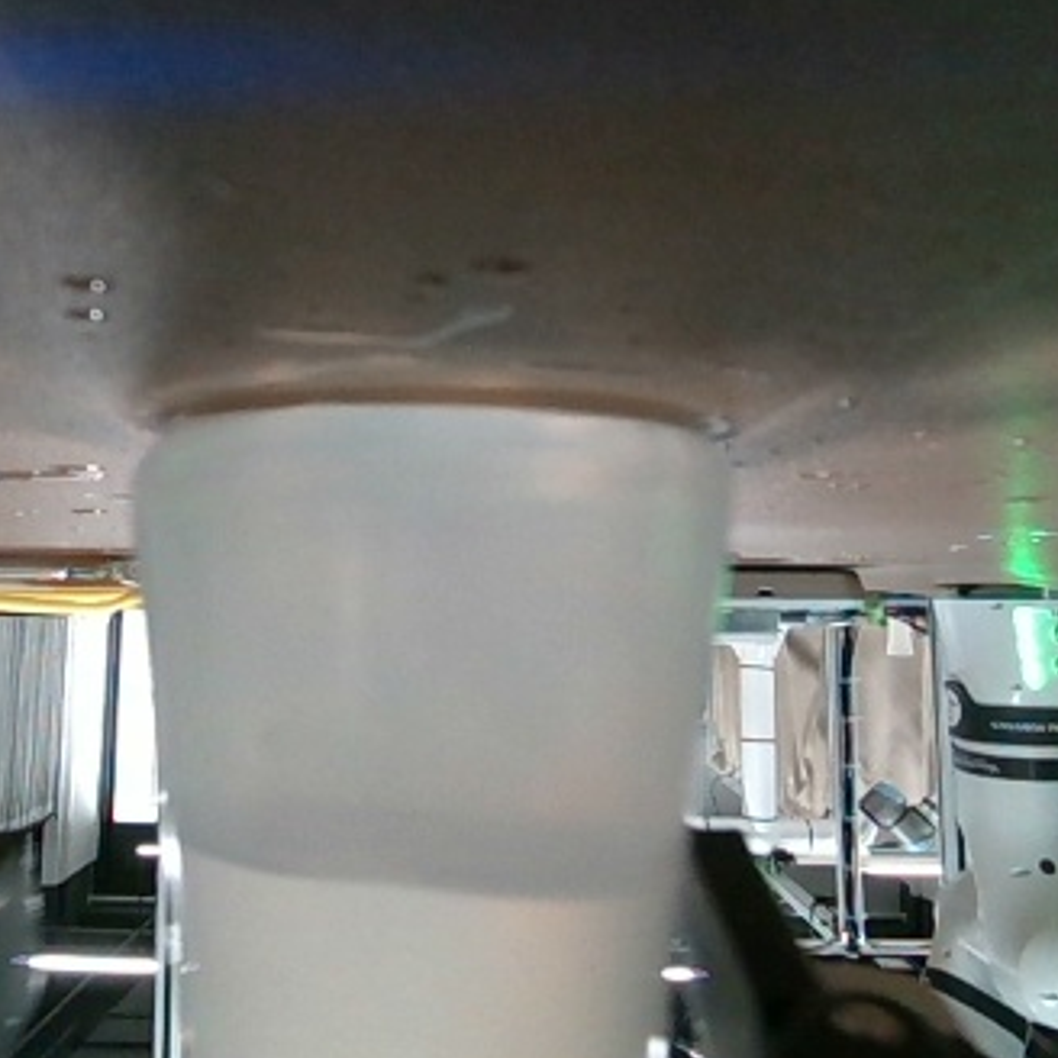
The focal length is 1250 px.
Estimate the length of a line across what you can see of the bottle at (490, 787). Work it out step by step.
True size ≈ 5.4 cm
Endpoints: (162, 787), (688, 787)
Size in pixels = 688 - 162 = 526 px
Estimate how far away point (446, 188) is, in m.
0.064
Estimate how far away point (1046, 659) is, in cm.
118.8
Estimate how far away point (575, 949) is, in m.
0.119
